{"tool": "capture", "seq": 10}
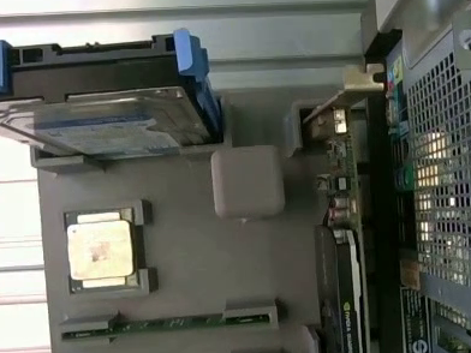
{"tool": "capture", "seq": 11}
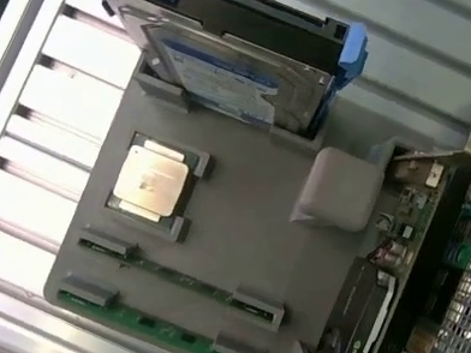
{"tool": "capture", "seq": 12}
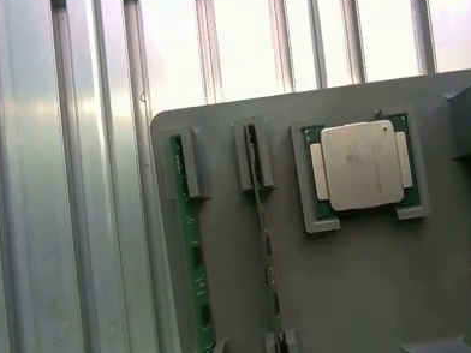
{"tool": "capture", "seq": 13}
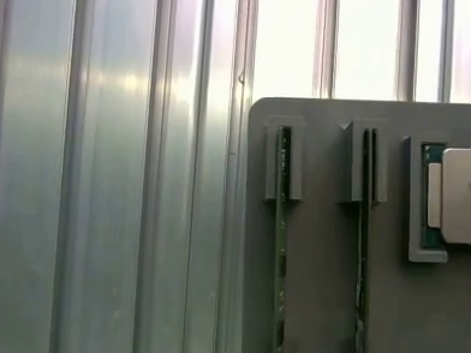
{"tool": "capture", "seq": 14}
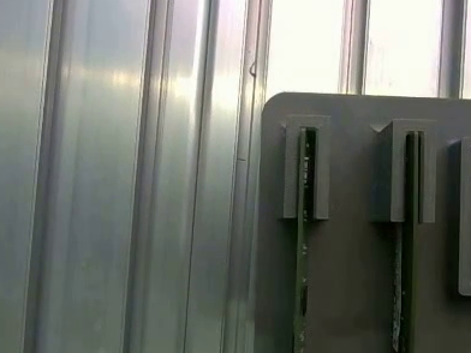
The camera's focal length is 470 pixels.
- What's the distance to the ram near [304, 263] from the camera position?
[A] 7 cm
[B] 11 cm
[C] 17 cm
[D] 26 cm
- [C] 17 cm
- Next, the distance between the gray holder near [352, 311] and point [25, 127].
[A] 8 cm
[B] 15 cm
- [B] 15 cm
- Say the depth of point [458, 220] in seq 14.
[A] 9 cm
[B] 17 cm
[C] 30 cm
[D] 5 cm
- [B] 17 cm
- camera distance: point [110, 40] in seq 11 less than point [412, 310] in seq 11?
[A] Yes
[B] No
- [B] No
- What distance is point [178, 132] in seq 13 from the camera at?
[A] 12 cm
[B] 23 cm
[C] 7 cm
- [B] 23 cm
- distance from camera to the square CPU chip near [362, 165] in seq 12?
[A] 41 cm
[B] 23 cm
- [B] 23 cm
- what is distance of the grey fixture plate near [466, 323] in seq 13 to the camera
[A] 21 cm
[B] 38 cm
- [A] 21 cm
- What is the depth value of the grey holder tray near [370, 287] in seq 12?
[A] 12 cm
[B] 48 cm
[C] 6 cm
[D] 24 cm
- [D] 24 cm
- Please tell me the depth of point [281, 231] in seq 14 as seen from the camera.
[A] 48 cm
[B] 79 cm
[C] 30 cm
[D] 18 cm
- [D] 18 cm
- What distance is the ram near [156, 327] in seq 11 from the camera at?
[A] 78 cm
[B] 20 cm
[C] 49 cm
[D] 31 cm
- [D] 31 cm
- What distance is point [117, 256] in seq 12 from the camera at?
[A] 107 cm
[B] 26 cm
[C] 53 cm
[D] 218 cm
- [B] 26 cm
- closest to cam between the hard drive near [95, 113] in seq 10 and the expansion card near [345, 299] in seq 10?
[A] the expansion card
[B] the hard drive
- [B] the hard drive
